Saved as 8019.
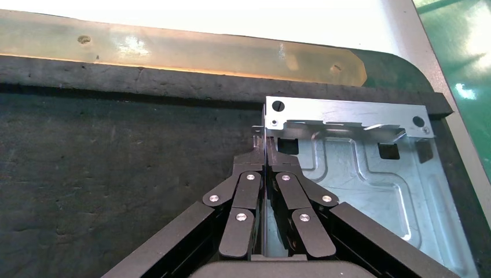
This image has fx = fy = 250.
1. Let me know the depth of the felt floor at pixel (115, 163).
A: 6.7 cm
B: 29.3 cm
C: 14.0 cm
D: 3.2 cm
C
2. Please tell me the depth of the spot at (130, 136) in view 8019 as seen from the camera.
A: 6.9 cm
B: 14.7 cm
B
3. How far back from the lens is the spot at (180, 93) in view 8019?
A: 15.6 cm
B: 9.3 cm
A
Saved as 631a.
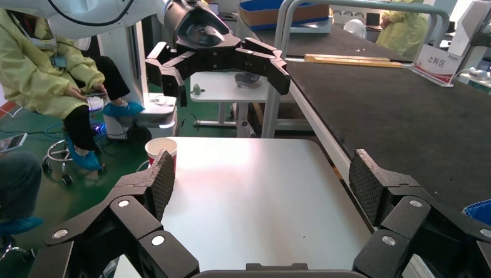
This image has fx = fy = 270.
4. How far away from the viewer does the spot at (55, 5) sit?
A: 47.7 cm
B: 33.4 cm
A
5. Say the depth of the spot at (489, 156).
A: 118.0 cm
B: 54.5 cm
B
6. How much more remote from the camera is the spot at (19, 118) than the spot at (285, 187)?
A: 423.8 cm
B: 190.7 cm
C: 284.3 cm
B
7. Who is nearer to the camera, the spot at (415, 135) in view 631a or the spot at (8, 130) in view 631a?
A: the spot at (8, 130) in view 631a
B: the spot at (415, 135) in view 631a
B
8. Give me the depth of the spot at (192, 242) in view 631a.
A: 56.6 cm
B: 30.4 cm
A
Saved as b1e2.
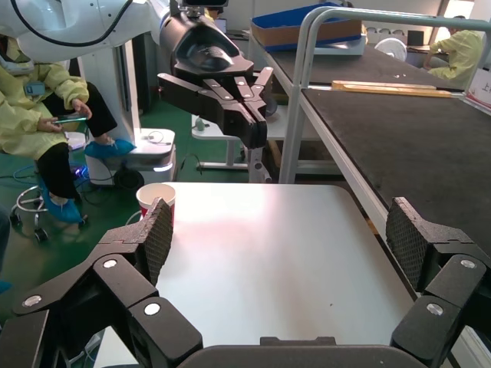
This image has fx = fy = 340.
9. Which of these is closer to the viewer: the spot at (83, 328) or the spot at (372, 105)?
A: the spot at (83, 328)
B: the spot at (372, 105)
A
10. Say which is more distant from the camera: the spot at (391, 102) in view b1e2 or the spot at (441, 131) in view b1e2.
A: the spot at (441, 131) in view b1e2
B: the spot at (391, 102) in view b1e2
B
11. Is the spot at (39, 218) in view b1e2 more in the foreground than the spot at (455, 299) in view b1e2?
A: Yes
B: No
B
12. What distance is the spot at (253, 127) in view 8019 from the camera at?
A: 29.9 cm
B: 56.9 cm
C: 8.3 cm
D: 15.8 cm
D
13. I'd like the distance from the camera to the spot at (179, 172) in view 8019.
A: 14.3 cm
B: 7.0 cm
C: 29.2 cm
A
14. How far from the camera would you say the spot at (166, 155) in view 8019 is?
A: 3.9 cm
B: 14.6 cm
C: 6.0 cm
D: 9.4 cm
B
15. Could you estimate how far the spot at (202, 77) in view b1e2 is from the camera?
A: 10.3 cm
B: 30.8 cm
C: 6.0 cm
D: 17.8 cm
B
